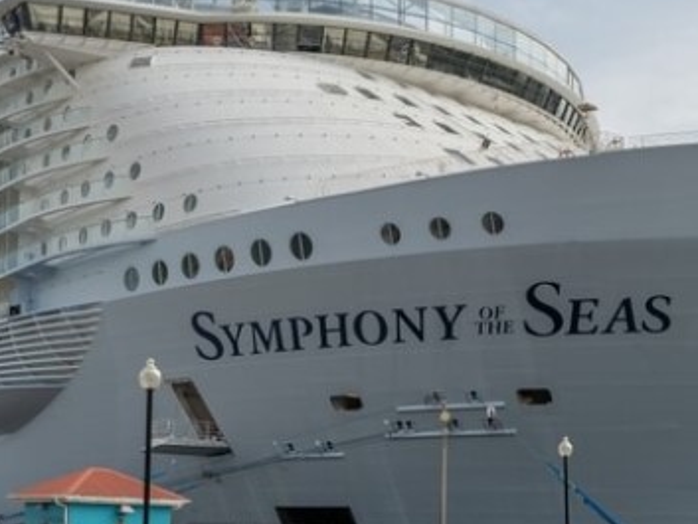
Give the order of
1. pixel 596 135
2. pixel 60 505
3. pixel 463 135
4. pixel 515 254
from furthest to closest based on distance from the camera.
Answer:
pixel 596 135, pixel 463 135, pixel 60 505, pixel 515 254

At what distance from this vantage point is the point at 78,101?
128ft

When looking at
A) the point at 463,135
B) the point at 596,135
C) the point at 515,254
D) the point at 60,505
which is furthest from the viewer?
the point at 596,135

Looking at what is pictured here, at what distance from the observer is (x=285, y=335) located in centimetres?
2961

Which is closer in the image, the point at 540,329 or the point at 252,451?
the point at 540,329

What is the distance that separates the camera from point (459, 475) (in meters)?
28.6

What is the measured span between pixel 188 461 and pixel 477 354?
27.9 feet

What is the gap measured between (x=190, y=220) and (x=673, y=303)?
10781 millimetres

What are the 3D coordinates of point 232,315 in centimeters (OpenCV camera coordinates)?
(-217, 100, 3034)

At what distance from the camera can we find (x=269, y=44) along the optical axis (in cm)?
4187

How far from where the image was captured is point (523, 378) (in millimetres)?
27033

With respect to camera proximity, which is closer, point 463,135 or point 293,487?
point 293,487

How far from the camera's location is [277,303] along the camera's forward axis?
1158 inches

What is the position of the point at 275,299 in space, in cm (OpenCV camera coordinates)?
(-131, 68, 2940)

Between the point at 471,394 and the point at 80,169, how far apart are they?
44.0ft

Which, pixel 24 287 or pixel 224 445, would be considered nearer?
pixel 224 445

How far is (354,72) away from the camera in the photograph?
39.6 metres

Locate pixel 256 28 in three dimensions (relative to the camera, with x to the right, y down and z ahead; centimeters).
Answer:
(-239, -605, 4187)

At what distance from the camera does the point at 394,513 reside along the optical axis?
30103 mm

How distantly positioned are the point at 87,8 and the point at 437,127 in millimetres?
10278

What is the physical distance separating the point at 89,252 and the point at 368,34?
35.1 ft

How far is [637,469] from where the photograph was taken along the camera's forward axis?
88.3 ft

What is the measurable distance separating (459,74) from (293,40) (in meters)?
4.60
